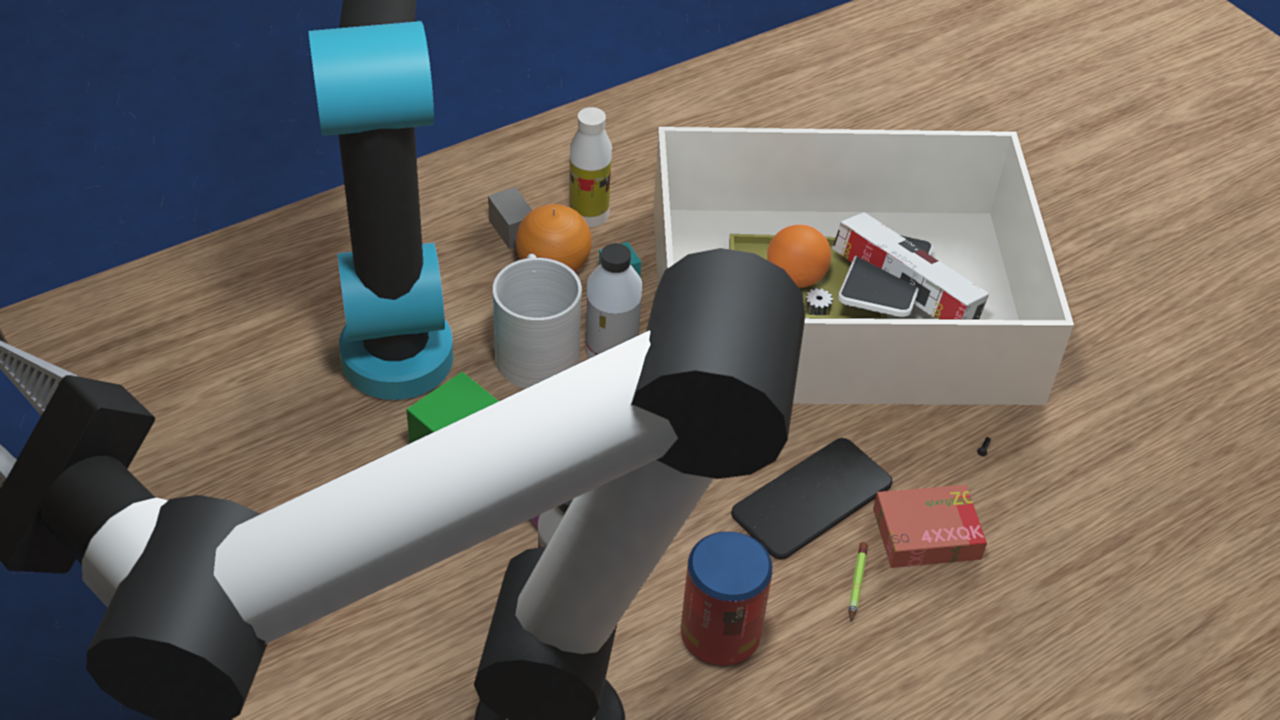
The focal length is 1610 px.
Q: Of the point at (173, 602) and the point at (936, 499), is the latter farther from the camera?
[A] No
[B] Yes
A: [B] Yes
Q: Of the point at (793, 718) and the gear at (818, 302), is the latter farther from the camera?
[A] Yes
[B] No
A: [A] Yes
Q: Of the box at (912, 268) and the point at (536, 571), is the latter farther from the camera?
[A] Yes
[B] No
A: [B] No
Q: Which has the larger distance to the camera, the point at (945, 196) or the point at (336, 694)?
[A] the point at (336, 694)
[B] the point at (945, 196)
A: [B] the point at (945, 196)
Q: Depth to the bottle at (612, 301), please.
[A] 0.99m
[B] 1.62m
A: [B] 1.62m
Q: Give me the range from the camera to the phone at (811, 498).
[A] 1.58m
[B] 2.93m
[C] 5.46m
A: [A] 1.58m
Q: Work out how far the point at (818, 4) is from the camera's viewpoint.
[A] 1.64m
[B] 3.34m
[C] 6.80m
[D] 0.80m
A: [B] 3.34m
